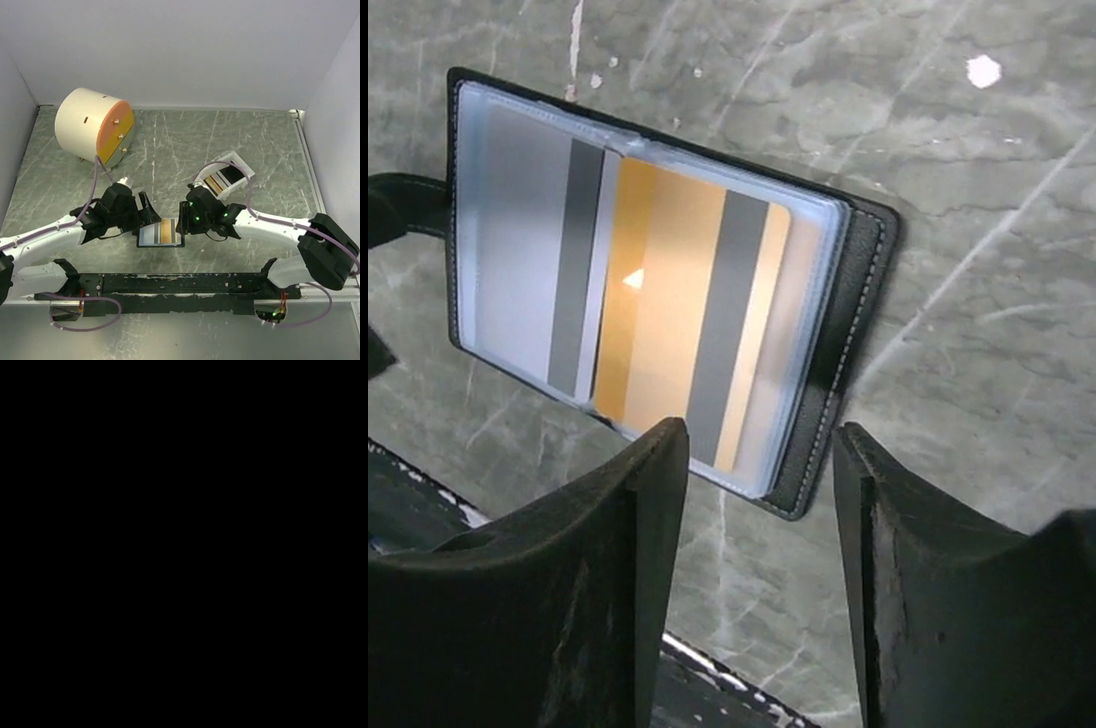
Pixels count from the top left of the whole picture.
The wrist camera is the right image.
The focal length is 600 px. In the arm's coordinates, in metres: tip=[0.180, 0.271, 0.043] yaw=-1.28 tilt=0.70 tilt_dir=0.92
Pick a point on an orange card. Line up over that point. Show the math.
Orange card: pixel (673, 303)
Spot straight below the gripper: (807, 395)
Offset right in the picture ≈ -0.042 m
Offset up in the picture ≈ 0.022 m
Picture right, in the arm's axes = (cos(yaw), sin(yaw)) = (cos(-1.28), sin(-1.28)) = (0.287, -0.958)
Picture up, in the arm's axes = (-sin(yaw), cos(yaw)) = (0.958, 0.287)
Move = offset right · picture right + offset up · picture up = -0.042 · (0.287, -0.958) + 0.022 · (0.958, 0.287) = (0.009, 0.047) m
New position = tip + move = (0.180, 0.271) + (0.009, 0.047) = (0.189, 0.318) m
Distance to move = √(0.009² + 0.047²) = 0.048 m
Lined up before the move (within 0.02 m)? 0.048 ≥ 0.02, so no
